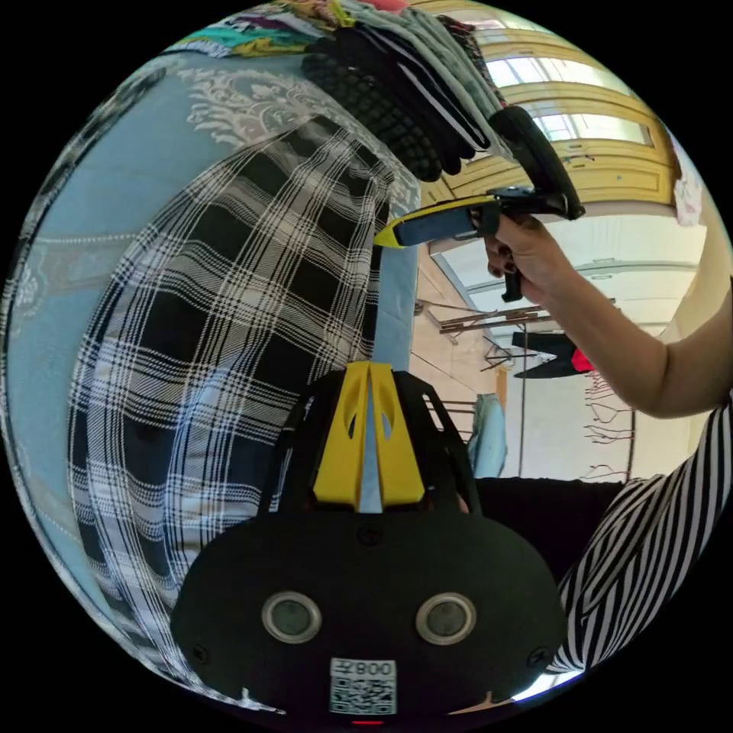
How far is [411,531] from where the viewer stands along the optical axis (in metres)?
0.047

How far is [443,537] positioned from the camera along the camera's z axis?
0.045 meters

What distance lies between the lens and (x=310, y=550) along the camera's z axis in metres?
0.043

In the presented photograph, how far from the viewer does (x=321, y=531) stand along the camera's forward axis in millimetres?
47

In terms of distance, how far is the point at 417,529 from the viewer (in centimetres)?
4.8

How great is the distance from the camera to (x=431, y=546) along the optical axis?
0.044m
